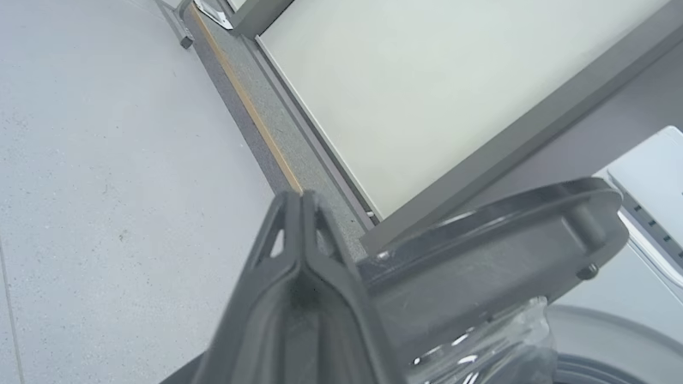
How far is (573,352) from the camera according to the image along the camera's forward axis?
20.95 inches

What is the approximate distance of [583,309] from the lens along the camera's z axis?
0.522 meters

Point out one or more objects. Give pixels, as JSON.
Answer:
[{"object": "wall", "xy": [494, 30]}]

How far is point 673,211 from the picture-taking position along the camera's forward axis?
488 mm

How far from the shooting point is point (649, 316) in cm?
48.9
